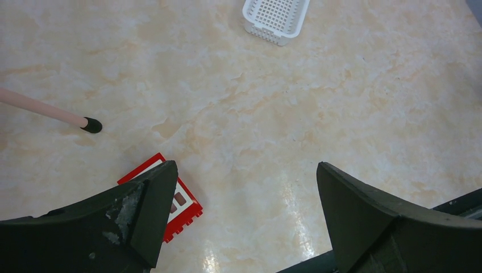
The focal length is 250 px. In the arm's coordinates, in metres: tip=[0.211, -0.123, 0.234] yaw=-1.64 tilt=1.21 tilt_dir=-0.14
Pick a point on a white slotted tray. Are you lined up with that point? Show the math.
White slotted tray: at (273, 16)
Going straight down, the gripper lands at: (214, 198)
Offset right in the picture ≈ 0.097 m
Offset up in the picture ≈ 0.341 m
Picture right, in the arm's axes = (cos(yaw), sin(yaw)) = (cos(-1.64), sin(-1.64)) = (-0.069, -0.998)
Picture up, in the arm's axes = (-sin(yaw), cos(yaw)) = (0.998, -0.069)
Move = offset right × picture right + offset up × picture up = 0.097 × (-0.069, -0.998) + 0.341 × (0.998, -0.069) = (0.334, -0.120) m
Target = tip + move = (0.211, -0.123) + (0.334, -0.120) = (0.545, -0.243) m
Distance to move = √(0.334² + (-0.120)²) = 0.355 m
Lined up (within 0.02 m)? 0.355 ≥ 0.02, so no
